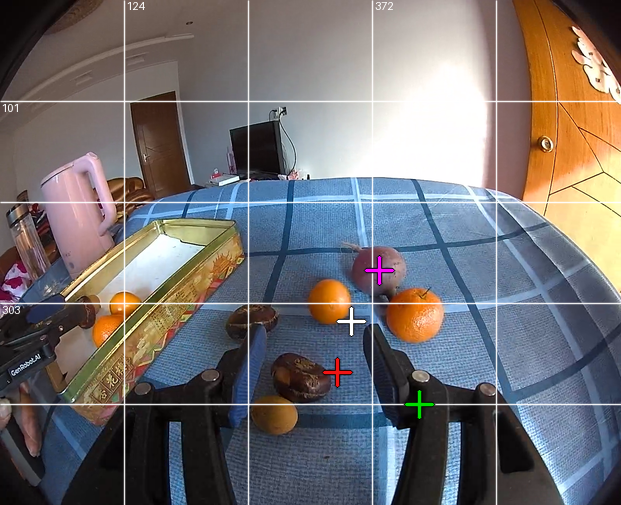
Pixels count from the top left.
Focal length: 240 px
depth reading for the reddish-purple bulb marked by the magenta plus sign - 8.0 inches
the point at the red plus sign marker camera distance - 6.4 inches
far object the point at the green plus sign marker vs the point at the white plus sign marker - the point at the white plus sign marker
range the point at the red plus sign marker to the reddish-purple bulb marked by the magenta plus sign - 3.7 inches
